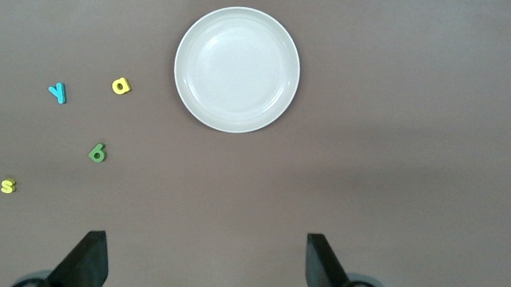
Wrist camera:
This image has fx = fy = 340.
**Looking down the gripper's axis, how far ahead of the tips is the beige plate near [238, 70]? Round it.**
~41 cm

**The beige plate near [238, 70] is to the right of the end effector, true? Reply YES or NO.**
YES

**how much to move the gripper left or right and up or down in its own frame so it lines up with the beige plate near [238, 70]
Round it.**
2 cm to the right, 9 cm up

